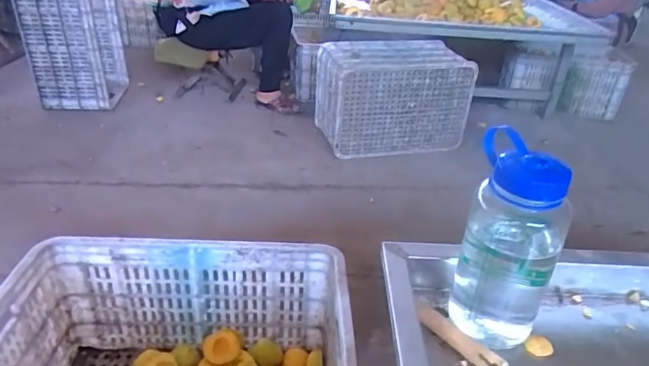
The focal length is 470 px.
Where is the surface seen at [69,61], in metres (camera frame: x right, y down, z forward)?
(-0.976, -0.464, 1.802)

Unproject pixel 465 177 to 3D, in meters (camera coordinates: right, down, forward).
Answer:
(0.464, -0.017, 1.553)

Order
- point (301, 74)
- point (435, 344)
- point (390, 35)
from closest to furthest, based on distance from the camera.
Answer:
point (435, 344) < point (390, 35) < point (301, 74)

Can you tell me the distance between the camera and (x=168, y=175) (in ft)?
4.929

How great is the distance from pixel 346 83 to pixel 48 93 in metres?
1.173

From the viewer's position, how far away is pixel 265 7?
187.3 cm

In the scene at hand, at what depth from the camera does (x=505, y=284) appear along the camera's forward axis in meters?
0.526

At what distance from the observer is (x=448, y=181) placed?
61.67 inches

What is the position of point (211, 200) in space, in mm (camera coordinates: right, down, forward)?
(-357, 56, 1488)

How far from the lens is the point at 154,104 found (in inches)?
78.93

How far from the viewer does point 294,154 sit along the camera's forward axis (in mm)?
1740

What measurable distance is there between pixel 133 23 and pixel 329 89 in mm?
1567

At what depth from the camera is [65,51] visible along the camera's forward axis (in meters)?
1.788

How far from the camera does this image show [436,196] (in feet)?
5.002

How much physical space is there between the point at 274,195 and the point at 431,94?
0.638 meters

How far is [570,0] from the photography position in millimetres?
2327

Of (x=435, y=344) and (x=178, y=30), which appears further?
(x=178, y=30)

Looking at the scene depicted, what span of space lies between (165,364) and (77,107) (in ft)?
4.486

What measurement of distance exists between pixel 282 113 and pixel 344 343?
1.437 m

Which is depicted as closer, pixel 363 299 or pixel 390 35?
pixel 363 299

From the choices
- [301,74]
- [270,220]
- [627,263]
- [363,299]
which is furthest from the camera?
[301,74]

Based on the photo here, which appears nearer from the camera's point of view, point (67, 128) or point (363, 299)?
point (363, 299)

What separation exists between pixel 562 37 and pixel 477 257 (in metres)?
1.680
